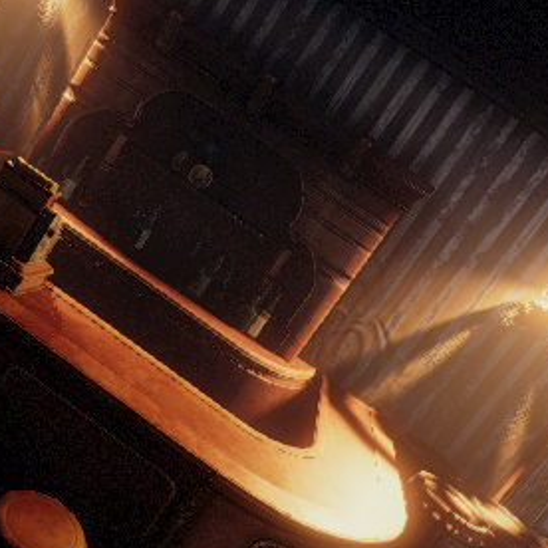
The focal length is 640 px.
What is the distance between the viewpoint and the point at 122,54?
543 centimetres

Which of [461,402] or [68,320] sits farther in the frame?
[461,402]

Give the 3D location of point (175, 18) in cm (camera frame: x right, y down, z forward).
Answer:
(-82, -208, 518)

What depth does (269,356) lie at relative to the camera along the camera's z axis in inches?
212

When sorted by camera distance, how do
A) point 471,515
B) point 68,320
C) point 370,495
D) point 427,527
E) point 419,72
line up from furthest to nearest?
point 419,72
point 471,515
point 427,527
point 370,495
point 68,320

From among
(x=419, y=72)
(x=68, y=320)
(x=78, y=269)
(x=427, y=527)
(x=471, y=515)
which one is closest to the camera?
(x=68, y=320)

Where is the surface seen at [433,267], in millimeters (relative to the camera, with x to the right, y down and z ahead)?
(1395, -56, 5751)

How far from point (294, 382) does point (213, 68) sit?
277 cm

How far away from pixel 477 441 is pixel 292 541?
121 inches

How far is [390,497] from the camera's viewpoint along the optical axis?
13.8 feet

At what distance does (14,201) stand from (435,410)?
416cm

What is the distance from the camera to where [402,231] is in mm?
5743

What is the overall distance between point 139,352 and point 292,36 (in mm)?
3350

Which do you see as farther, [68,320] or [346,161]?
[346,161]

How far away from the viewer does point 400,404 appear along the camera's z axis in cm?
591

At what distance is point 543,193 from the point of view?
5591 millimetres

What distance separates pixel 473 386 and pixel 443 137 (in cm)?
221

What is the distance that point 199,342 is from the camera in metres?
5.18

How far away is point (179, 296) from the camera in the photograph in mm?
5303

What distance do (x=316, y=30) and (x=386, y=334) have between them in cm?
276

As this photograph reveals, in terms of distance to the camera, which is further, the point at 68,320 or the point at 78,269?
the point at 78,269

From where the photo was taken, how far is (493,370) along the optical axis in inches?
228

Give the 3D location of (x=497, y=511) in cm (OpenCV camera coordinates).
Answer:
(185, 199, 545)
